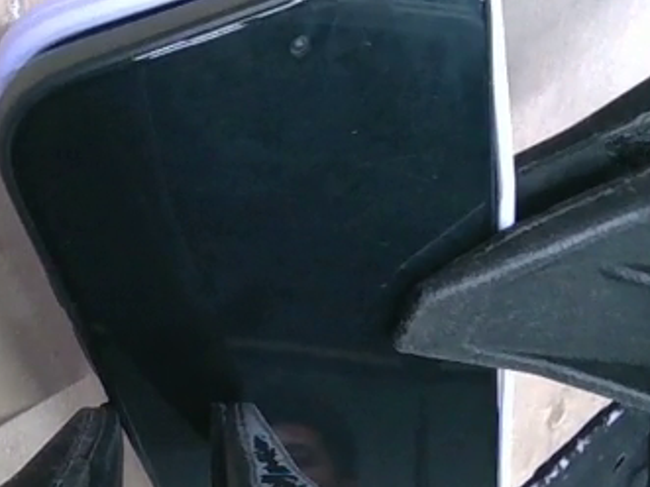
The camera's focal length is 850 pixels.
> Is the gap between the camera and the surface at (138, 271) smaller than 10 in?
Yes.
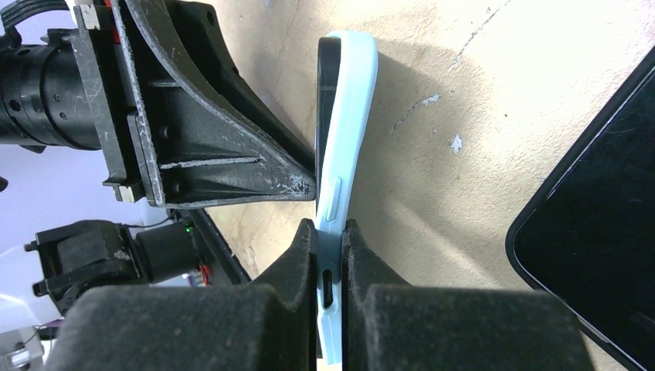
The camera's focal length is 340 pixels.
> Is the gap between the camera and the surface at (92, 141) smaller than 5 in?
No.
